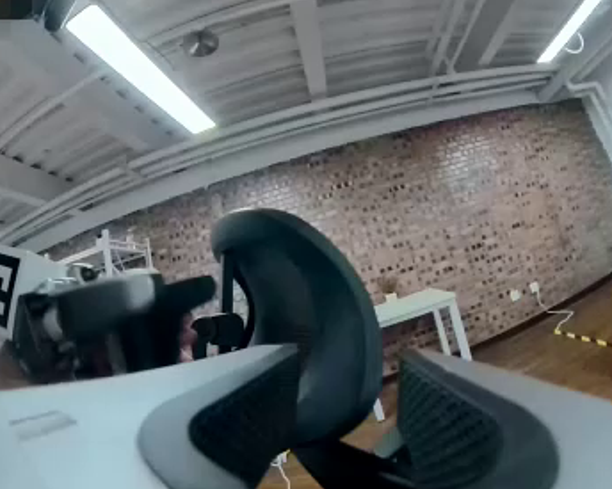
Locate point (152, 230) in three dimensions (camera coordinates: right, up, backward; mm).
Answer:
(-2113, 159, -3547)

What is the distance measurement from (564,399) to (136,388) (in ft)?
0.341

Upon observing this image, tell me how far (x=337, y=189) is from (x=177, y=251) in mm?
2203

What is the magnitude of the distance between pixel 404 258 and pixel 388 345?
3.215ft

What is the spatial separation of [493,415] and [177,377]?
0.079m

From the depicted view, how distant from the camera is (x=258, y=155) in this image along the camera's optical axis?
3291mm

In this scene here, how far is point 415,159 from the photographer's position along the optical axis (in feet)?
9.875

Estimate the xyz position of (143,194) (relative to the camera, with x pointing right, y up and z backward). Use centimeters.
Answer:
(-223.1, 62.5, -344.8)

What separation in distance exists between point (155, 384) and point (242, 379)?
0.023 m

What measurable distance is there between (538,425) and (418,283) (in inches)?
121.47

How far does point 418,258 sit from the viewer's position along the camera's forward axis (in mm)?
2876

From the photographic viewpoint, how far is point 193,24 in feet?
5.792

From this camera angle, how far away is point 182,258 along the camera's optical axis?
3415 millimetres

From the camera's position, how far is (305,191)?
323.8 cm

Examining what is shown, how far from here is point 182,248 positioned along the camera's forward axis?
3.437m

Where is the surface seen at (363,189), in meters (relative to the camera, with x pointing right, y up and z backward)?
(0.681, 0.657, -3.097)

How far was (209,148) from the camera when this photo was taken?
10.054ft

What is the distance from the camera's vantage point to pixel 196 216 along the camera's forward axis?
346.2cm
